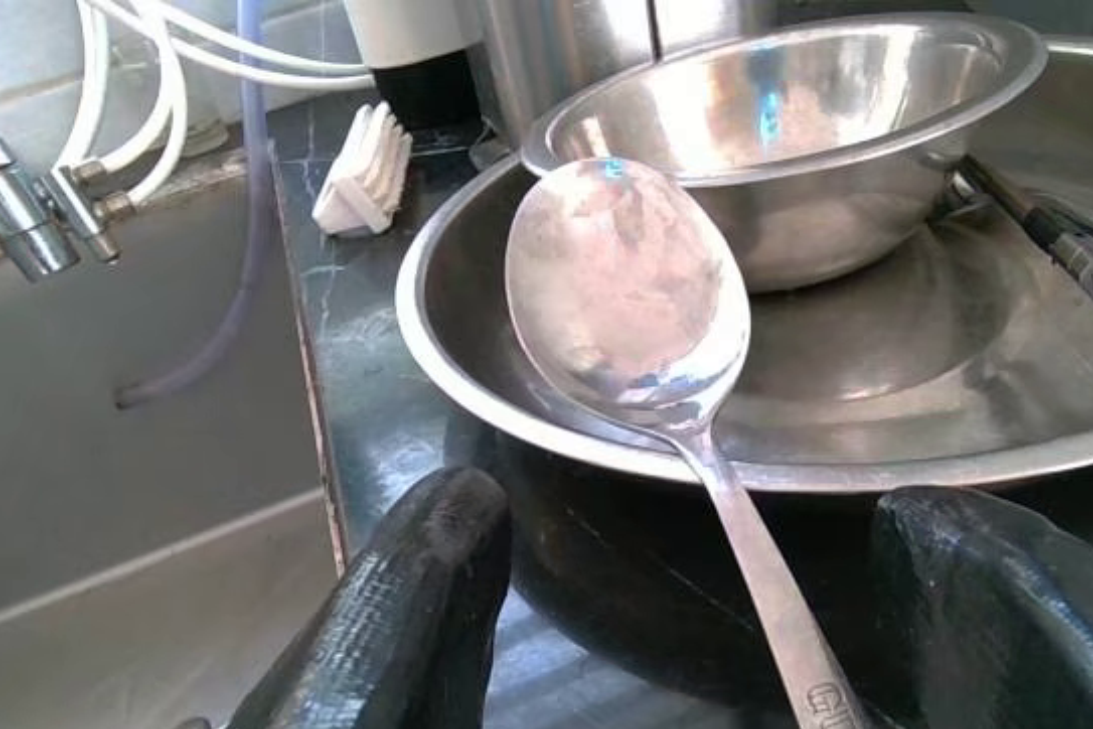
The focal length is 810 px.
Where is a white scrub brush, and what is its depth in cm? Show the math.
Pixel: (361, 192)
Opposite edges: (336, 159), (401, 186)
Apparent span = √((401 − 336)² + (186 − 159)²) = 70 px
Real span ≈ 2.5 cm
Distance = focal length × real span ÷ apparent span = 810 × 2.5 ÷ 70 = 28.9 cm
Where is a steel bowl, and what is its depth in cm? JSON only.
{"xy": [786, 176], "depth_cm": 16.4}
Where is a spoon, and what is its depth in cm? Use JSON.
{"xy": [625, 282], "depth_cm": 14.6}
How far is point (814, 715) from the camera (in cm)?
9.4
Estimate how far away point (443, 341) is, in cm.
17.1
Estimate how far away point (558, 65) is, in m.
0.274
